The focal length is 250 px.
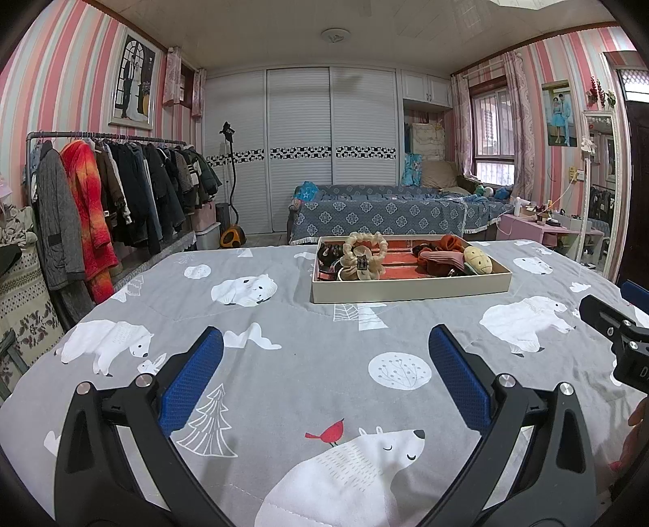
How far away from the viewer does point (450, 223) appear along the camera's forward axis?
1.734 m

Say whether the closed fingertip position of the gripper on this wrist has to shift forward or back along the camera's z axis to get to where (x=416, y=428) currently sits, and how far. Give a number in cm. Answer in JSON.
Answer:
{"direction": "forward", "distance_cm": 2.3}

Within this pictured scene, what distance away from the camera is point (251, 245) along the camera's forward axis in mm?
3208

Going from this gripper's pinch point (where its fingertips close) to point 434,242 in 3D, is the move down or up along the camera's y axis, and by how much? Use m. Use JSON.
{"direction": "up", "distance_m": 0.073}

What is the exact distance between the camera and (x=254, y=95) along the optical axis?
118.40 inches

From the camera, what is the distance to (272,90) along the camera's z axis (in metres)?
3.010

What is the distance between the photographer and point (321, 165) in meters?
3.462

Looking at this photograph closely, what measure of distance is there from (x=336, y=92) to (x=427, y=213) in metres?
2.564

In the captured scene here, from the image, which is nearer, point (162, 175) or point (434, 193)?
point (162, 175)

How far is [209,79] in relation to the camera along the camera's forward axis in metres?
2.816

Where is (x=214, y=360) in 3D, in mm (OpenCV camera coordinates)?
(-46, 43, 92)

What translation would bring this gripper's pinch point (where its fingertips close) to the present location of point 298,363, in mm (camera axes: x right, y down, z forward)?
(-26, 72, 109)

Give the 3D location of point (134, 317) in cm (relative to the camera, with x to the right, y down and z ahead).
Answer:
(-28.4, 8.9, 28.9)

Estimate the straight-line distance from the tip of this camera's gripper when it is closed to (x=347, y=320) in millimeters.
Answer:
188

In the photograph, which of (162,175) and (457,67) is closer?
(162,175)

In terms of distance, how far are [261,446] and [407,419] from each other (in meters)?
0.116

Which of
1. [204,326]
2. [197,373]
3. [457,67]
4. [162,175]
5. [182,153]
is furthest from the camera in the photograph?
[457,67]

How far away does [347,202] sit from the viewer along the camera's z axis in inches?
64.84

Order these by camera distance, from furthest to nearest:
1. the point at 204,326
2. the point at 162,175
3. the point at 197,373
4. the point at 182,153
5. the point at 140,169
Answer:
1. the point at 182,153
2. the point at 162,175
3. the point at 140,169
4. the point at 204,326
5. the point at 197,373

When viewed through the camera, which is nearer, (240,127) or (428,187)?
(240,127)

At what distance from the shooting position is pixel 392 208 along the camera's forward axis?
5.500 feet

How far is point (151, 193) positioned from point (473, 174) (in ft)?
12.990

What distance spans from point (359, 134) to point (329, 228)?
7.737ft

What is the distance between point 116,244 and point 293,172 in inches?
101.91

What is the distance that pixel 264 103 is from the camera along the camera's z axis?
121.02 inches

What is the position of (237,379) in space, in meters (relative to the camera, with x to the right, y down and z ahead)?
(-0.084, 0.117, 0.211)

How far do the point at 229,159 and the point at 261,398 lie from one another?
12.133 feet
